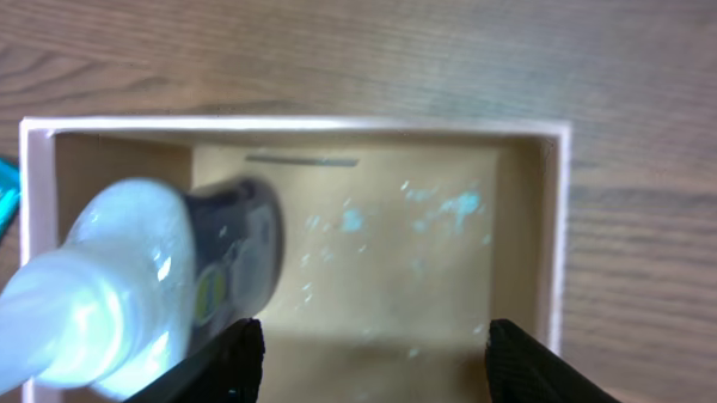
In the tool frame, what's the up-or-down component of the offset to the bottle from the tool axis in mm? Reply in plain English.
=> 3 millimeters up in the wrist view.
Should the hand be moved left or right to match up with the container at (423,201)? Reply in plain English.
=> Right, that's it.
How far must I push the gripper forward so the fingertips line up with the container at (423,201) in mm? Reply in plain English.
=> 128 millimeters in the pointing direction.
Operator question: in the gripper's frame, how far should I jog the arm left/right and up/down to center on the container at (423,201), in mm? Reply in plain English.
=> It's 31 millimeters right and 22 millimeters down in the gripper's frame.
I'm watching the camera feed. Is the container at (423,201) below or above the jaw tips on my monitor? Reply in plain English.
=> The container at (423,201) appears above the jaw tips in the photo.
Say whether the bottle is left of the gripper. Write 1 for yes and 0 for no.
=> 1
